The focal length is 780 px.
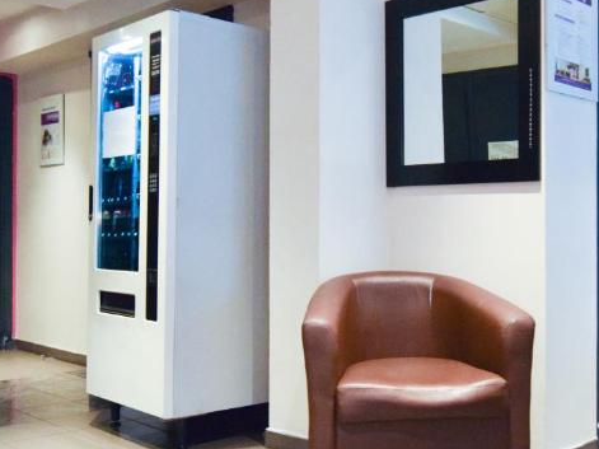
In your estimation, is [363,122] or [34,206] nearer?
[363,122]

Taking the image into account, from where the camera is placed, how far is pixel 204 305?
3.88 meters

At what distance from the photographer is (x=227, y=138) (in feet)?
13.0

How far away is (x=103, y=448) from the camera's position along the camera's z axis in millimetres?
3850

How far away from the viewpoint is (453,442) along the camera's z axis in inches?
115

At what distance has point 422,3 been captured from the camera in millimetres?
3635

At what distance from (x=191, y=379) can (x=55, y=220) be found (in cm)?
334

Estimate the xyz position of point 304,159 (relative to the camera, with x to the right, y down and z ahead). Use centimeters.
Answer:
(3, -30, 365)

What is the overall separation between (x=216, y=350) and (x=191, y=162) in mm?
934

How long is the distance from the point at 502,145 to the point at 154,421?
7.96ft

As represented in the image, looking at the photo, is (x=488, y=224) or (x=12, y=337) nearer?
(x=488, y=224)

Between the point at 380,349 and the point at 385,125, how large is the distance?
113 centimetres

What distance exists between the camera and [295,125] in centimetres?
369

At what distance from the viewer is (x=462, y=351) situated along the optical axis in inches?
128

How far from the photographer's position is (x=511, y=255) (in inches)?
131

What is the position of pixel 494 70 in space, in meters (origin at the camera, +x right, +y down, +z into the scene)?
(0.87, -0.69, 3.42)

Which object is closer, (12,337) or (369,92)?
(369,92)

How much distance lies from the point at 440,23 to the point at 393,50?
0.93ft

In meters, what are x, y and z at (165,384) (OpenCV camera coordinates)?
(-0.62, 0.75, 3.76)

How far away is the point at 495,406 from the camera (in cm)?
286

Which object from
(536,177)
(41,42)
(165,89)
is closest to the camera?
(536,177)

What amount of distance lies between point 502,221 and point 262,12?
2013 mm

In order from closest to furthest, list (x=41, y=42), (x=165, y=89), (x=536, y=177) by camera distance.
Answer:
(x=536, y=177)
(x=165, y=89)
(x=41, y=42)
